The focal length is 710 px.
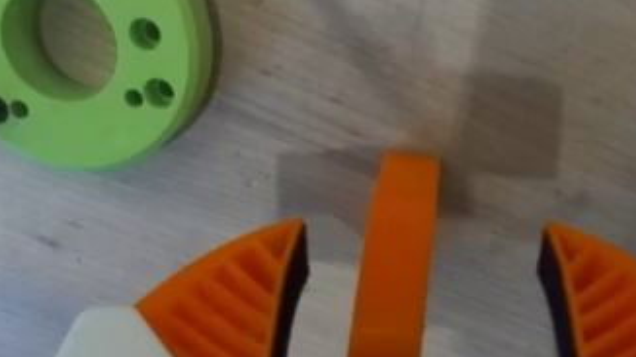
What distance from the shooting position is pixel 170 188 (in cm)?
27.4

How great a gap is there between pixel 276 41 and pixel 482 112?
2.92 inches

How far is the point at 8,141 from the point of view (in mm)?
254

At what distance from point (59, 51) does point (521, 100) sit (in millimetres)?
156

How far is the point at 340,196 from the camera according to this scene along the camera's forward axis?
26.3 cm

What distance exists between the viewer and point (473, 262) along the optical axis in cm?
26.6

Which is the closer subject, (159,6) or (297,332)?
(159,6)

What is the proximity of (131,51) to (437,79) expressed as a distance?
99 mm

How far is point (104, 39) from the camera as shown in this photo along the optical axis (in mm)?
246

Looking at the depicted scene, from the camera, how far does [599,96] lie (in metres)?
0.233

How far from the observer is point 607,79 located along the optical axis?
23.1 centimetres

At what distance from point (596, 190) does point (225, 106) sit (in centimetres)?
13.5

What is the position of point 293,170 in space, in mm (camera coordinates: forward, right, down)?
(263, -8, -3)

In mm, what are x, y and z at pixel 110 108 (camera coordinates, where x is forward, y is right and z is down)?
(243, -67, -23)

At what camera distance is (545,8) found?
226 mm

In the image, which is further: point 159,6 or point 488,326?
point 488,326

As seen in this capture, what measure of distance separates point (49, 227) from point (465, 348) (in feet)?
0.550

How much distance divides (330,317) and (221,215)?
0.059 m

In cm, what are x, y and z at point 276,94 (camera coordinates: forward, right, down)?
(25.3, -1.4, -2.9)

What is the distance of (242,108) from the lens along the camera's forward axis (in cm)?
25.7
